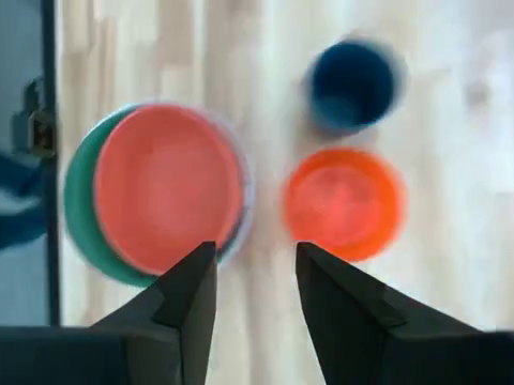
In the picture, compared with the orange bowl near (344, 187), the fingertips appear lower.
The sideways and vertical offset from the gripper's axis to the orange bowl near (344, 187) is 12.7 centimetres to the right and 7.5 centimetres down.
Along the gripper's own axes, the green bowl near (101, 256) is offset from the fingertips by 12.6 centimetres to the left, 11.3 centimetres down and 19.1 centimetres forward.
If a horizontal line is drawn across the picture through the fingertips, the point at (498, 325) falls below it.
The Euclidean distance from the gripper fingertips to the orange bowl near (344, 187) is 31.5 centimetres.
